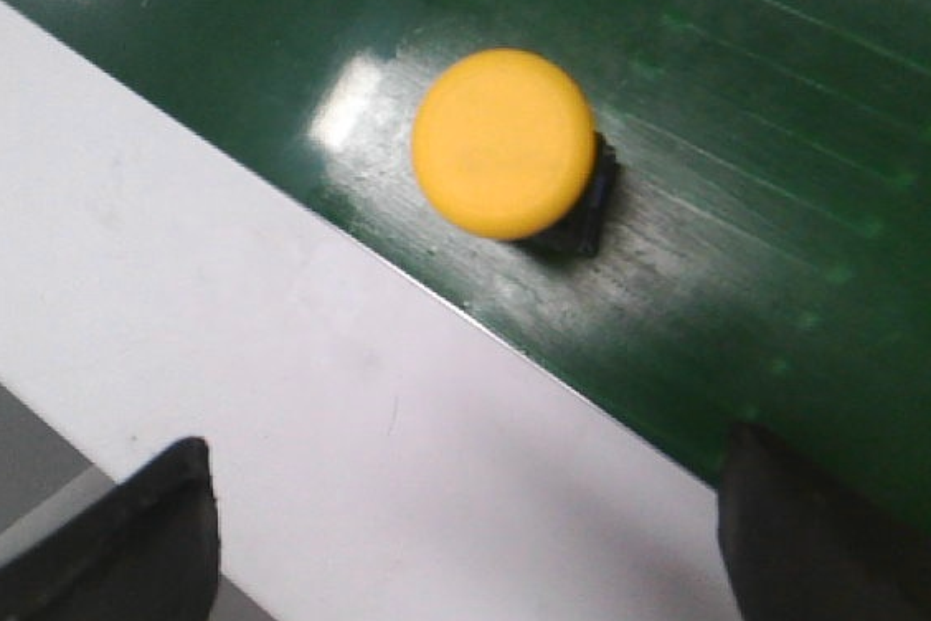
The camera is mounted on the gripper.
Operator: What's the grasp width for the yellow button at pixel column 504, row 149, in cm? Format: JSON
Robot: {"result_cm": 3.7}
